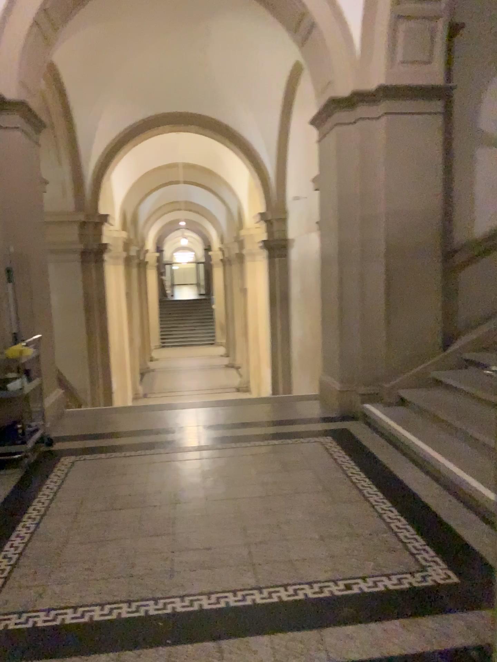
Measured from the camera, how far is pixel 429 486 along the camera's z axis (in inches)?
142

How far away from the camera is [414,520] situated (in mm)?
3135

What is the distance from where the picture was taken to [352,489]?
11.8 feet

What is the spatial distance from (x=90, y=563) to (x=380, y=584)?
143 centimetres

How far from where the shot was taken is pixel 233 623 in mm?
2260

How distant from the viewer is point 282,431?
16.1 ft

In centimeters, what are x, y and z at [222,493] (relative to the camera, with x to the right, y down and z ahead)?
(-18, 108, 358)

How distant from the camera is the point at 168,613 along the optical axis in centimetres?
235

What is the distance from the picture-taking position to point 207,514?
3.28m

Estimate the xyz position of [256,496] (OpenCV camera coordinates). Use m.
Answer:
(0.04, 1.08, 3.52)

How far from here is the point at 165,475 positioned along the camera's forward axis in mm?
3930

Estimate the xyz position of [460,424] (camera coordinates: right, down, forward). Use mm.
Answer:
(1597, 719, 4125)

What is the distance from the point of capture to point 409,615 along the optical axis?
229cm

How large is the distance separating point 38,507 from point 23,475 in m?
0.62

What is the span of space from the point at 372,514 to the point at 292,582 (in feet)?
2.80
